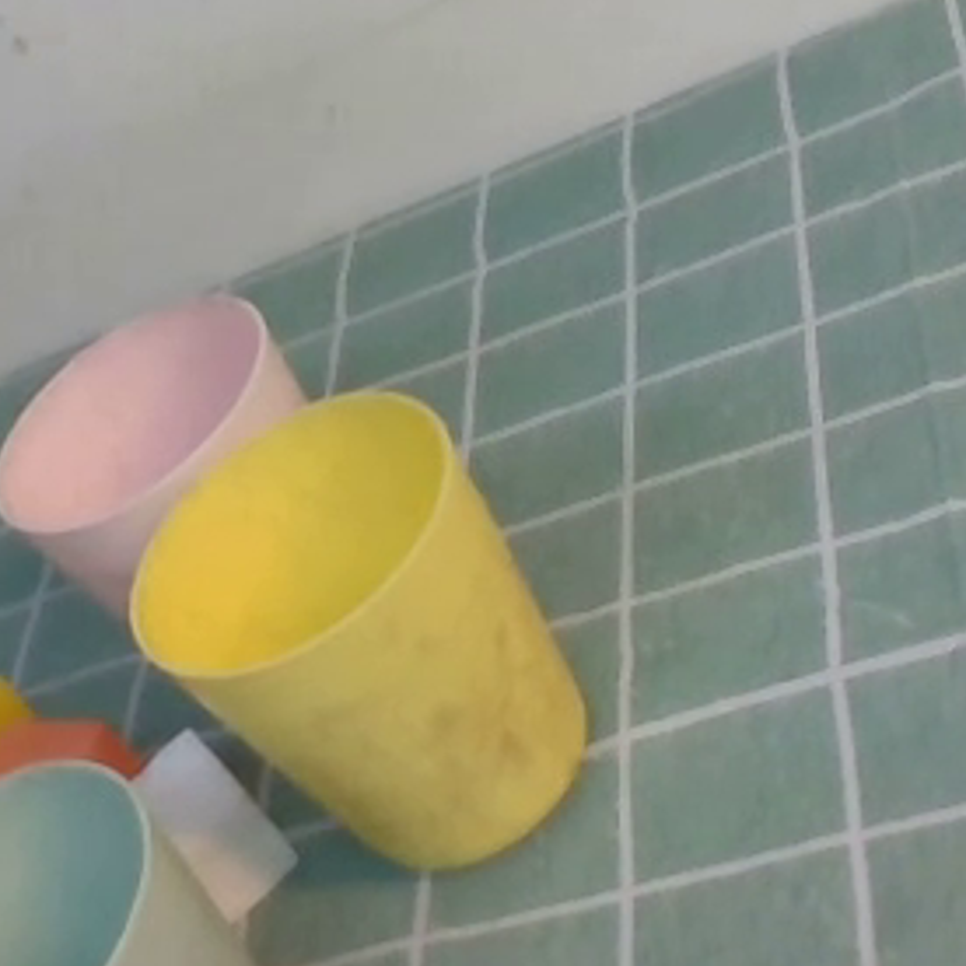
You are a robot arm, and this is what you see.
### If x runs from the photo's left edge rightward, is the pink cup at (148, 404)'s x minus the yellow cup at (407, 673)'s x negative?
yes

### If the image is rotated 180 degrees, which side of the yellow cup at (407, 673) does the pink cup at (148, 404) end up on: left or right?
right

